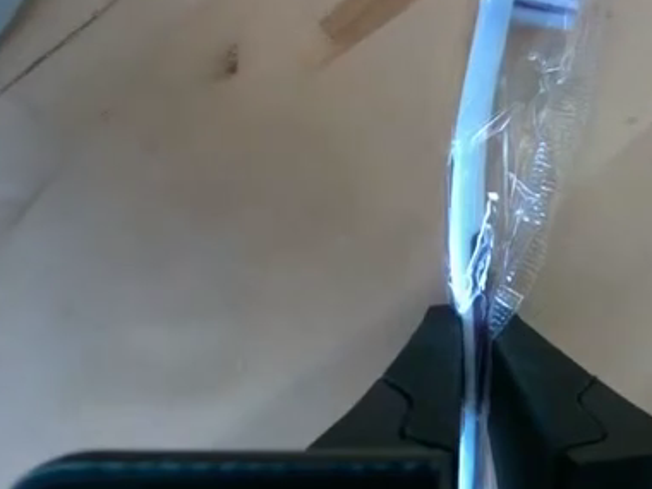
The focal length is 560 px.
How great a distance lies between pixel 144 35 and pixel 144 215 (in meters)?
0.025

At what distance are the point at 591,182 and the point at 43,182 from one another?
0.081 m

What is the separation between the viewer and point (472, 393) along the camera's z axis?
8.8cm

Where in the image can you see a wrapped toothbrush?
(510, 155)

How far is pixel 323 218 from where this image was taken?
0.085 m

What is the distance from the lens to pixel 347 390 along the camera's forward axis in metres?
0.092

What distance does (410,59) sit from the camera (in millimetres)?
80

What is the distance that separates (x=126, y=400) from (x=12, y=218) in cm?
3.2

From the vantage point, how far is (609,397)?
0.215 ft

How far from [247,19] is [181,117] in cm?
1.6

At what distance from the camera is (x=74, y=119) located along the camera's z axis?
8.3cm

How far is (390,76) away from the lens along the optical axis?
0.263 ft

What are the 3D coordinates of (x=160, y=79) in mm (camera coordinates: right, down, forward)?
(-22, -23, 81)

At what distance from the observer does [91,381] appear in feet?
0.301

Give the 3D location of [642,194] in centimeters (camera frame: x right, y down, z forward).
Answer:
(5.0, -0.8, 8.2)
